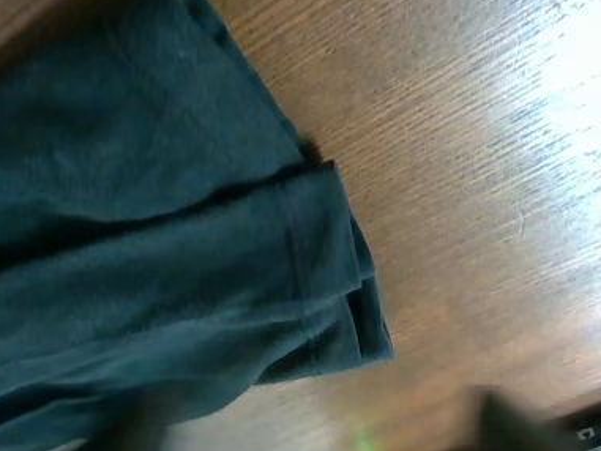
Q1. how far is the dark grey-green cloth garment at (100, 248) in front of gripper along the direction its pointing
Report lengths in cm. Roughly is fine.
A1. 10

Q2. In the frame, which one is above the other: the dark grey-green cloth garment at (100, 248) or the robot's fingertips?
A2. the dark grey-green cloth garment at (100, 248)

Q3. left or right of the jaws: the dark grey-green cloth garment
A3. left

